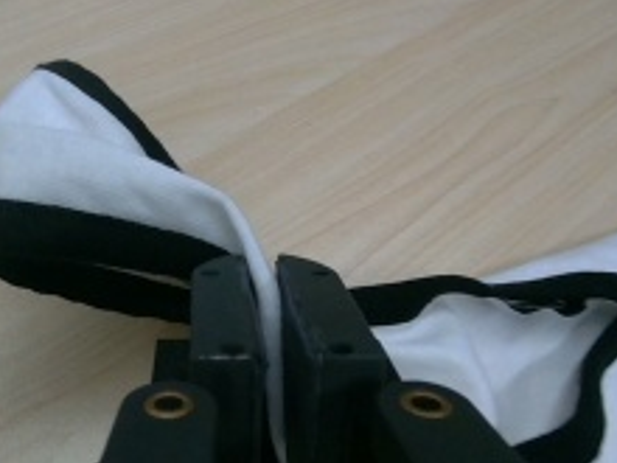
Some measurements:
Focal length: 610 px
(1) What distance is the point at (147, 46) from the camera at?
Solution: 23 cm
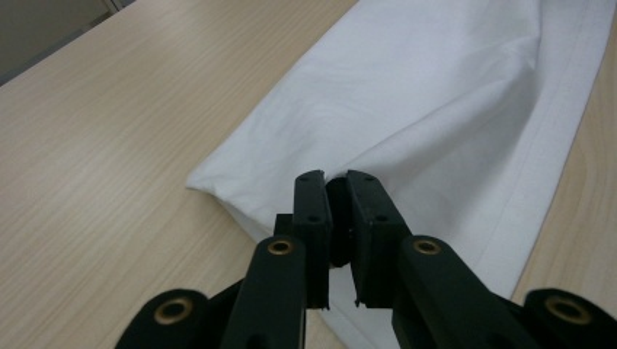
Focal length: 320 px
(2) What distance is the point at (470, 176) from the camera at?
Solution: 17 cm
